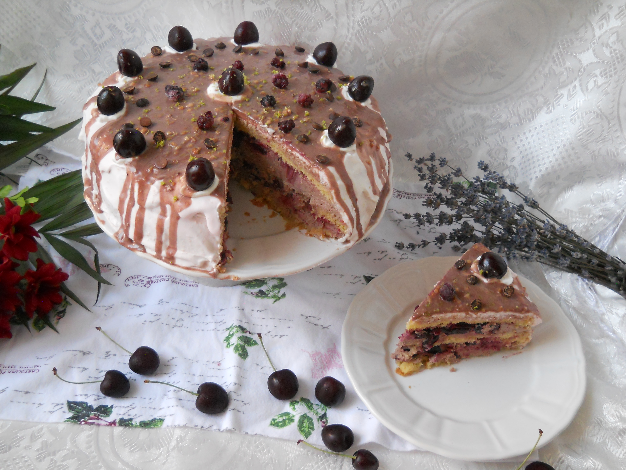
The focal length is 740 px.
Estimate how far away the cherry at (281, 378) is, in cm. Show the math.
Edges: (260, 333), (273, 396)
Actual size: about 5.3 cm
Size in the image = sqrt((273 - 260)^2 + (396 - 333)^2) = 64 px
Depth = focal length * actual size / size in the image = 740 * 5.3 / 64 = 61.3 cm
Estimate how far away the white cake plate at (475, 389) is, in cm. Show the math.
Edges: (341, 354), (584, 354)
Actual size: about 20.7 cm
Size in the image = 584 - 341 = 243 px
Depth = focal length * actual size / size in the image = 740 * 20.7 / 243 = 63.0 cm
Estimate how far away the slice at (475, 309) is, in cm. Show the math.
Edges: (505, 262), (397, 372)
Actual size: about 12.8 cm
Size in the image = sqrt((505 - 397)^2 + (372 - 262)^2) = 154 px
Depth = focal length * actual size / size in the image = 740 * 12.8 / 154 = 61.5 cm
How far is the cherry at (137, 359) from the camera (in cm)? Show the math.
Edges: (96, 328), (157, 353)
Actual size: about 5.7 cm
Size in the image = sqrt((157 - 96)^2 + (353 - 328)^2) = 66 px
Depth = focal length * actual size / size in the image = 740 * 5.7 / 66 = 63.9 cm
